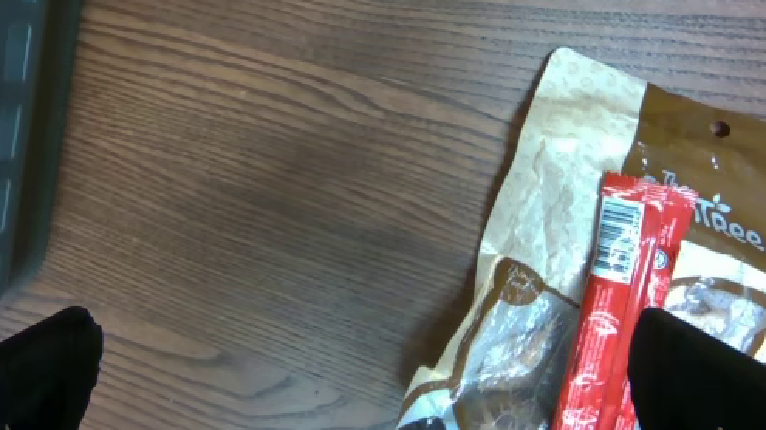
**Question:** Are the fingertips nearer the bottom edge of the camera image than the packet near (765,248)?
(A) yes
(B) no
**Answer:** A

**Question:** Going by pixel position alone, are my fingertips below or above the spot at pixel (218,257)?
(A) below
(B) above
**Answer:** A

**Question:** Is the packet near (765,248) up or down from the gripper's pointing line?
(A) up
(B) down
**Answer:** B

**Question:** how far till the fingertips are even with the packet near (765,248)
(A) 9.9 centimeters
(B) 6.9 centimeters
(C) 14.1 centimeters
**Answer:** A

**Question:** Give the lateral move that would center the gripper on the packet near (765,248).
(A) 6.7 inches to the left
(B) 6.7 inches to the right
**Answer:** B

